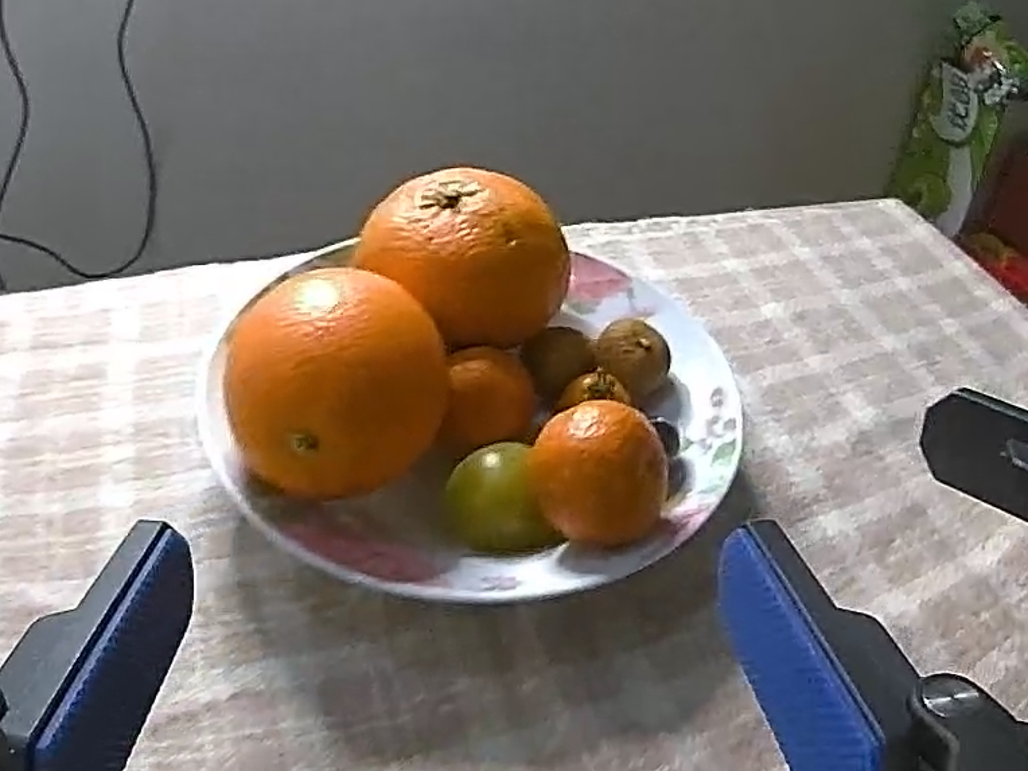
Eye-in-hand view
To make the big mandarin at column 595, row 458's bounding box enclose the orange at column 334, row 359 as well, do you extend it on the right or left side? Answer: left
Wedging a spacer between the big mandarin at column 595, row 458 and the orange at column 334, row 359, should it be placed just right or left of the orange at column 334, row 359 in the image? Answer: right
